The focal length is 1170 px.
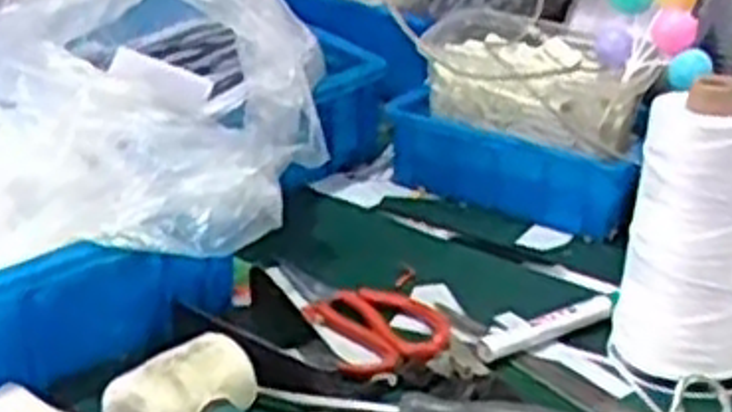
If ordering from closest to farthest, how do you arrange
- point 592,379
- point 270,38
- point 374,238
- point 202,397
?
1. point 202,397
2. point 592,379
3. point 270,38
4. point 374,238

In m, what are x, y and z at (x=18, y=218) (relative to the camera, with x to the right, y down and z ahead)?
(-0.184, 0.007, 0.641)

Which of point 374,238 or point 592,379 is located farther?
point 374,238

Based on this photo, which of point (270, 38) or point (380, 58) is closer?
point (270, 38)

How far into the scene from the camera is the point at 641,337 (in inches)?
26.58

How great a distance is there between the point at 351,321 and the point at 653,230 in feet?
0.626

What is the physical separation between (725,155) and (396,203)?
0.983 feet

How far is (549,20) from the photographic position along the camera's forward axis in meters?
0.960

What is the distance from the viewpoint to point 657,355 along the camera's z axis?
2.213 ft

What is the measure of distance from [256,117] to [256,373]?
0.214m

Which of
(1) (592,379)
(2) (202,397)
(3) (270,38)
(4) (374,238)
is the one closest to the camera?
(2) (202,397)

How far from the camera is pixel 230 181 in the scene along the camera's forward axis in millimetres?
655

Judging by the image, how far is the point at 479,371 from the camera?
664mm

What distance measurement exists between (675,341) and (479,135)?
23.1 centimetres

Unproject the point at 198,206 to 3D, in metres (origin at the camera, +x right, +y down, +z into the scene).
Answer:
(-0.091, 0.001, 0.648)

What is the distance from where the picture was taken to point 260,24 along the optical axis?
73.4 cm

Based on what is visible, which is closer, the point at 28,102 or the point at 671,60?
the point at 28,102

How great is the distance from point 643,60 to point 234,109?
11.67 inches

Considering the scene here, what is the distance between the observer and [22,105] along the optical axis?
690 millimetres

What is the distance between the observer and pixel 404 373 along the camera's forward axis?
660mm

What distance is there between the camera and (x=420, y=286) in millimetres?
773

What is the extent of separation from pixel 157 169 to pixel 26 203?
7.2 centimetres

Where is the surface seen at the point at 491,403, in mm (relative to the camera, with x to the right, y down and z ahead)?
(66, 104, 610)
